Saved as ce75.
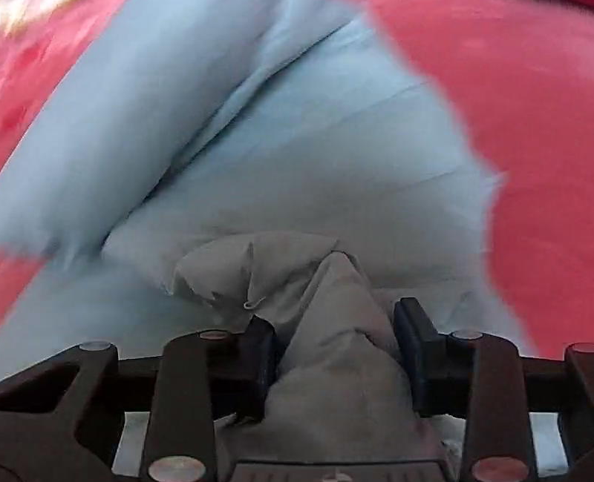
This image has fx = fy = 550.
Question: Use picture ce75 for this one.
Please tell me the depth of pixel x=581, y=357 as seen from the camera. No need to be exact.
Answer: 3in

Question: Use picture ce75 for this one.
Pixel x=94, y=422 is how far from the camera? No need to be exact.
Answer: 3in

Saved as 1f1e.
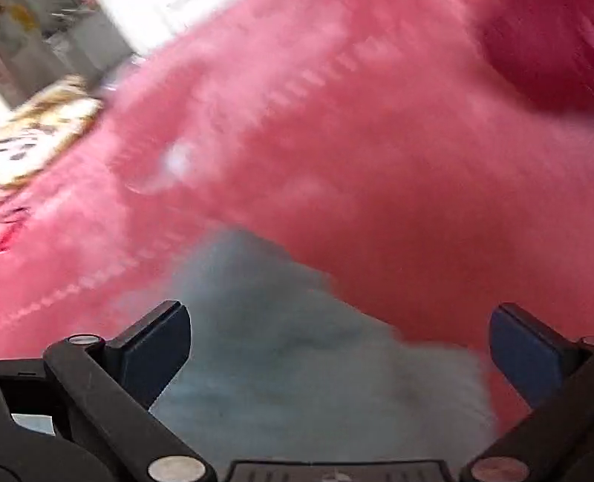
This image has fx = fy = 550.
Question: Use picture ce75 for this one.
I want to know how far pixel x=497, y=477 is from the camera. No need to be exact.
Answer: 2in

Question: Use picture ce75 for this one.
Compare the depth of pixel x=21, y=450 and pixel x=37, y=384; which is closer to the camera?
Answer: pixel x=21, y=450

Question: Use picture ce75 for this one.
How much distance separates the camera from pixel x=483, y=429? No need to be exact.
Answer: 3in

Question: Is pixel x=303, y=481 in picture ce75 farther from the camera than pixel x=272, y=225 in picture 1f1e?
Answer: nope

